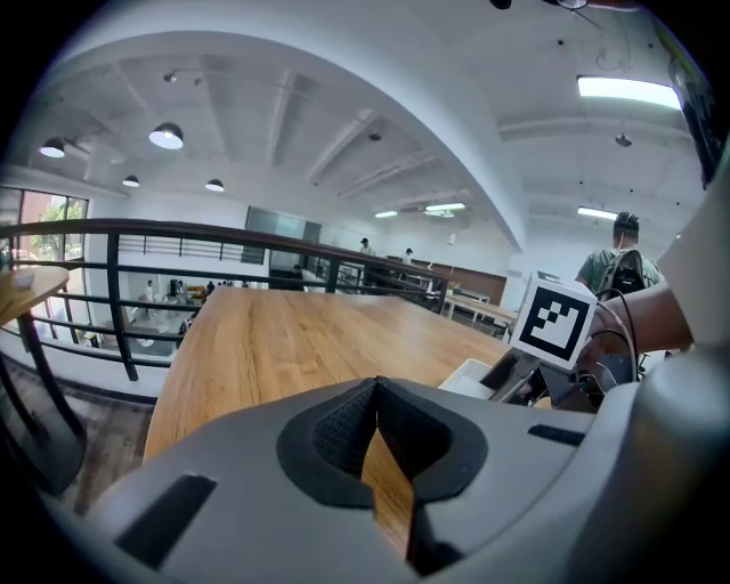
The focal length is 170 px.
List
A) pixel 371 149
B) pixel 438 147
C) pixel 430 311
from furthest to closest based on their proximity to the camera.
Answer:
pixel 371 149
pixel 438 147
pixel 430 311

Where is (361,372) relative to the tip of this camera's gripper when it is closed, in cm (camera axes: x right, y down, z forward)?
(-2.6, 9.9, 20.0)

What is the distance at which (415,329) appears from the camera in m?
0.61

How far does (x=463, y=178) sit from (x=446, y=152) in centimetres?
48.3

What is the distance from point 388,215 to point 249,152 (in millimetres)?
4796

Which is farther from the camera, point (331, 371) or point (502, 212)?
point (502, 212)

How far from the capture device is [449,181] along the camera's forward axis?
3.65m

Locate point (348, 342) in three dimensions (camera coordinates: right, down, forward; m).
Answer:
(-0.054, 0.124, 0.410)

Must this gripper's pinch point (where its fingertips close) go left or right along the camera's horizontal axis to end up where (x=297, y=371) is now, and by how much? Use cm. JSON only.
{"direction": "left", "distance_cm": 13.4}

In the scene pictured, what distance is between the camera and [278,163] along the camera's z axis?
4301mm

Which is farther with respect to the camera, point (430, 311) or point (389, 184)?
point (389, 184)

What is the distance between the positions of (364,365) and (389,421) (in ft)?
0.85

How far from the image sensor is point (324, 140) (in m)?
3.30

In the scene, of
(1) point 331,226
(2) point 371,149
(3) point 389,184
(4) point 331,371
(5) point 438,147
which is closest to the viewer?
(4) point 331,371

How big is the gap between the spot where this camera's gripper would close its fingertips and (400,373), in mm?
253

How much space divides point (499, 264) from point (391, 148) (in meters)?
4.20

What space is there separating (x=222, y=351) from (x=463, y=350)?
61.7cm

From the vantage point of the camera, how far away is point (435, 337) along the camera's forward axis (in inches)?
22.36

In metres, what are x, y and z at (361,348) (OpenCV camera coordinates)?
(-0.022, 0.134, 0.397)

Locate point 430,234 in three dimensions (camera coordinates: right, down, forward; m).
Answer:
(2.031, -1.954, 5.506)

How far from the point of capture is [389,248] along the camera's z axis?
5819 millimetres

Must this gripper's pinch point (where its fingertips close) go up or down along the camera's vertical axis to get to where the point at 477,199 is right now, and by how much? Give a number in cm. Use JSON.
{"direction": "up", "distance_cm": 133.3}

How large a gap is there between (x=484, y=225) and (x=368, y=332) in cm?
582.2

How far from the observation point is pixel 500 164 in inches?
78.23

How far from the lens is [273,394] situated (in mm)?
206

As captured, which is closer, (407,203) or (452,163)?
(452,163)

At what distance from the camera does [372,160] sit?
147.07 inches
